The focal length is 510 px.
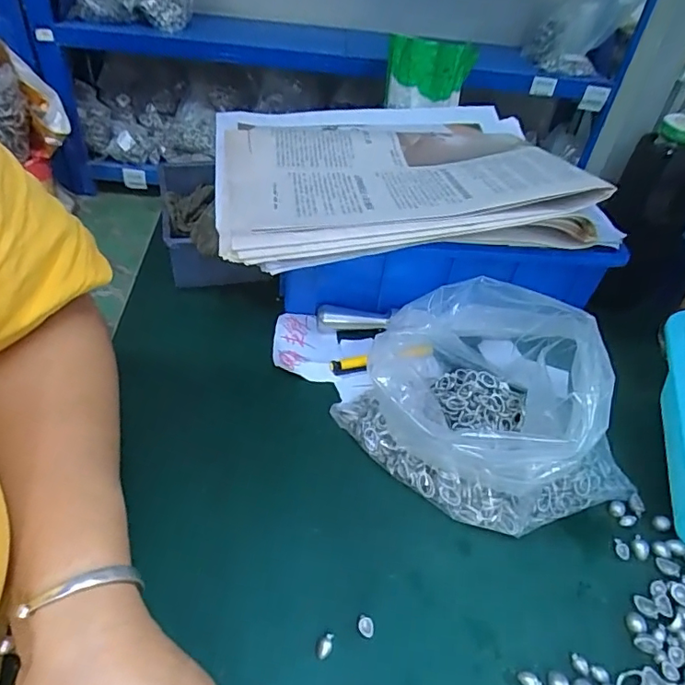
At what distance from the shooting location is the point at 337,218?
0.374 metres

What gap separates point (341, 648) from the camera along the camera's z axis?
0.263 metres

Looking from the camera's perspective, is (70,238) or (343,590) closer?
(70,238)

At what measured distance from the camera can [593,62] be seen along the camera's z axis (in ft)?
4.470

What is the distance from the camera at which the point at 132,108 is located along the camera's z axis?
2.160 m

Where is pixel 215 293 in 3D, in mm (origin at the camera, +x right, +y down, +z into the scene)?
(-114, -44, 464)

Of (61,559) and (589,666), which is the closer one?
(61,559)

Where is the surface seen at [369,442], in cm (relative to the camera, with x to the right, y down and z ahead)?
(1.8, 6.8, 35.0)

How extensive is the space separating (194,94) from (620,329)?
2198 millimetres

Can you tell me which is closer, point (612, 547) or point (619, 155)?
point (612, 547)

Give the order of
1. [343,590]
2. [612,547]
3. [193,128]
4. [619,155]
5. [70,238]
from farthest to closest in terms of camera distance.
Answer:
1. [193,128]
2. [619,155]
3. [612,547]
4. [343,590]
5. [70,238]

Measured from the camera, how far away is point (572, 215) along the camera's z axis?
365mm

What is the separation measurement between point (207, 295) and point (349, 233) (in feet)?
0.556

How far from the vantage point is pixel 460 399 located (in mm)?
355

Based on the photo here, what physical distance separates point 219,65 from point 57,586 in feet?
7.759

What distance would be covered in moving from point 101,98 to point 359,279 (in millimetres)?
2201

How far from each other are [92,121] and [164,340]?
2.011 meters

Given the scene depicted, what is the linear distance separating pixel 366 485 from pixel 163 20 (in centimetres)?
230.4

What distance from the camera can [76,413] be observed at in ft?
0.841

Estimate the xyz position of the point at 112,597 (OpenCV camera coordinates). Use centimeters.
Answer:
(-8.9, 9.9, 19.9)

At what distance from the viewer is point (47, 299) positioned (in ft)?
0.795

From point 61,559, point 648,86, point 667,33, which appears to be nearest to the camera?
point 61,559

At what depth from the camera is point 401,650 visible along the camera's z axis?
0.267 meters
